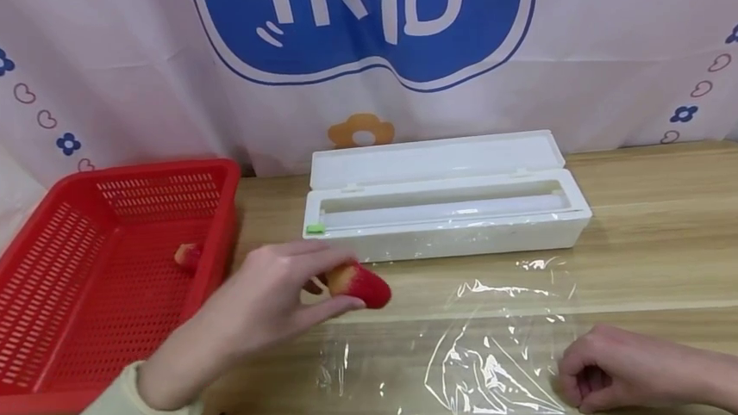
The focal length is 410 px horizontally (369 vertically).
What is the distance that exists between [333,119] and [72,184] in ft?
1.236

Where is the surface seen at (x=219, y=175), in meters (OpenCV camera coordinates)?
(-0.211, -0.050, 0.587)

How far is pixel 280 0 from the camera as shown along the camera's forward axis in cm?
45.3

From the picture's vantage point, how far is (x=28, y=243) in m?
0.521

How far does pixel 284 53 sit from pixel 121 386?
0.416m

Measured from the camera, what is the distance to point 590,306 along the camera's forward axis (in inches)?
18.79

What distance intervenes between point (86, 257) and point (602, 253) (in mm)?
699

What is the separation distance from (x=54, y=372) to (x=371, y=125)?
0.527 metres

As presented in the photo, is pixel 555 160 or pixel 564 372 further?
pixel 555 160

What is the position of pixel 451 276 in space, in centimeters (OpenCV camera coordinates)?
(10.4, 9.7, 52.3)

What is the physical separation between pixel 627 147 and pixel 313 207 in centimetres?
51.5

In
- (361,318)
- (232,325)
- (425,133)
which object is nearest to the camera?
(232,325)

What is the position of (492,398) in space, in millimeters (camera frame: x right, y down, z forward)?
(127, 218, 424)

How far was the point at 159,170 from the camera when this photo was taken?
1.963 feet

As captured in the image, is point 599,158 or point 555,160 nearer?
point 555,160

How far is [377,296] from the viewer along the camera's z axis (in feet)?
1.201

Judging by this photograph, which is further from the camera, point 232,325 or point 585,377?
point 585,377

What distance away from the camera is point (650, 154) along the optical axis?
2.121 ft

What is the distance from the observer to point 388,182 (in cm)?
54.4

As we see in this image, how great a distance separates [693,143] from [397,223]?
0.509m

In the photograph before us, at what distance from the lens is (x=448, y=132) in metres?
0.628

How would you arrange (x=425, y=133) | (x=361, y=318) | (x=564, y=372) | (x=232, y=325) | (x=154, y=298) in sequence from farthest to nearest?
(x=425, y=133), (x=154, y=298), (x=361, y=318), (x=564, y=372), (x=232, y=325)

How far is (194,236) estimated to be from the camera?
619 mm
